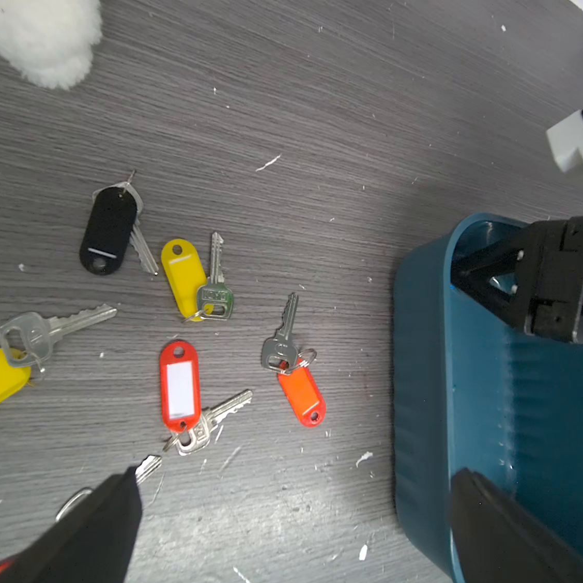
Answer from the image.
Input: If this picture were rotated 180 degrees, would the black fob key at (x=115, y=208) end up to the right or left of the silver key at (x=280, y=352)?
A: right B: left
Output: A
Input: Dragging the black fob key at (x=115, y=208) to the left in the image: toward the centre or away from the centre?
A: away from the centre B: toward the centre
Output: A
